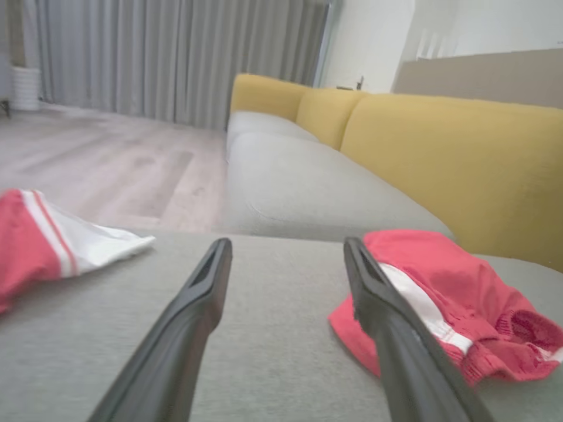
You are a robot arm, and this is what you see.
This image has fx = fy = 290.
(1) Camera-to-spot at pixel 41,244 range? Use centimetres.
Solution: 23.3 cm
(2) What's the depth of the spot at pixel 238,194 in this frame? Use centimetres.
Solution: 73.5 cm
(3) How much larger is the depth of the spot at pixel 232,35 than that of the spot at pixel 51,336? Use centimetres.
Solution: 300.3 cm
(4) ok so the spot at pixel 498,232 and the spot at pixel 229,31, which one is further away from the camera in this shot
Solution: the spot at pixel 229,31
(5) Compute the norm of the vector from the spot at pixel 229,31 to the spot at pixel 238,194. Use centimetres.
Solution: 314.4 cm
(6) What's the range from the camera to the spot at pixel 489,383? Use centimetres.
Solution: 22.5 cm
